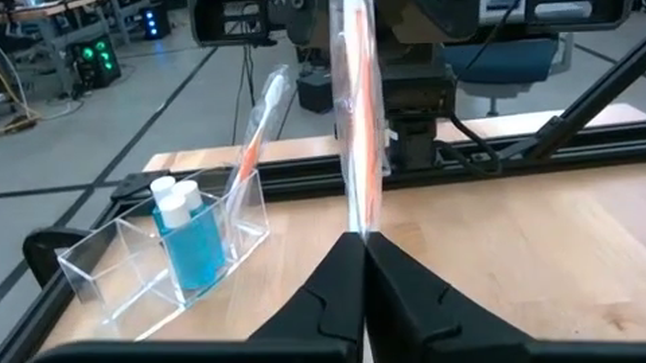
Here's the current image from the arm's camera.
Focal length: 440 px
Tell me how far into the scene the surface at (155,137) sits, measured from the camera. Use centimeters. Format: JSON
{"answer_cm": 293.0}
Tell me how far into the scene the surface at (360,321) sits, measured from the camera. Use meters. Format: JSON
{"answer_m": 0.066}
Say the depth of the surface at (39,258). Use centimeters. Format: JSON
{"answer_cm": 46.0}
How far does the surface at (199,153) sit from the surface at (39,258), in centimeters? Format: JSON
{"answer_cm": 26.2}
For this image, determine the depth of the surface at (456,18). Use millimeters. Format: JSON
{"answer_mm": 164}
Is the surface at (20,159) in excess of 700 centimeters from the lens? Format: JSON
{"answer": false}
